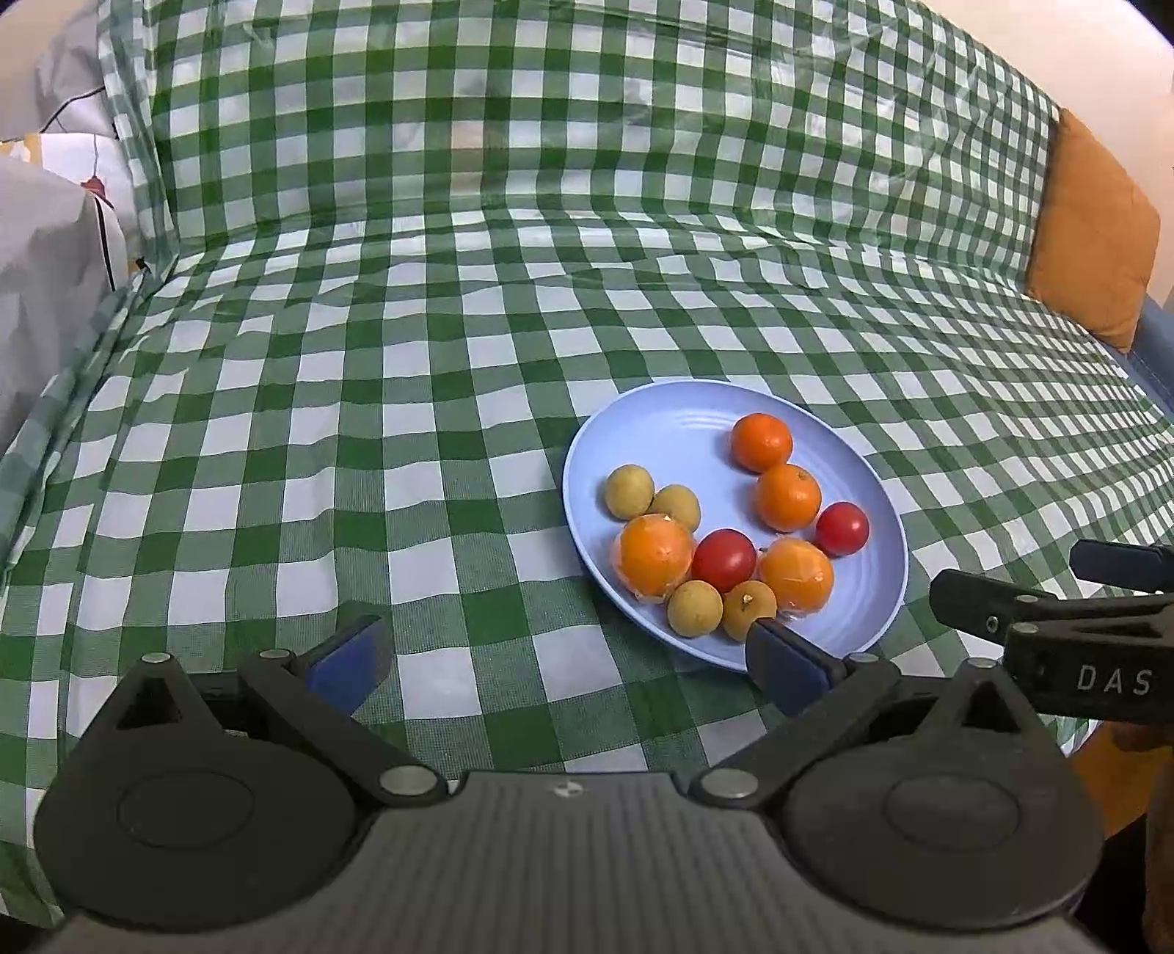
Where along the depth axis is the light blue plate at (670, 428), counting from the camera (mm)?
That's 336 millimetres.

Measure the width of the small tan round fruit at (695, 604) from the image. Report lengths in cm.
Probably around 2.6 centimetres.

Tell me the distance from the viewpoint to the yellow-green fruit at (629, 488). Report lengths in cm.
Its depth is about 28.0 centimetres.

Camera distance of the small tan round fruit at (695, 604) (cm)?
Roughly 23.8 centimetres from the viewpoint.

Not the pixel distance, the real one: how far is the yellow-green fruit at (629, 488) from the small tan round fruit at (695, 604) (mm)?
Roughly 72 millimetres.

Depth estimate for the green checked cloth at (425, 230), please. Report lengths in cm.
48.4 centimetres or so.

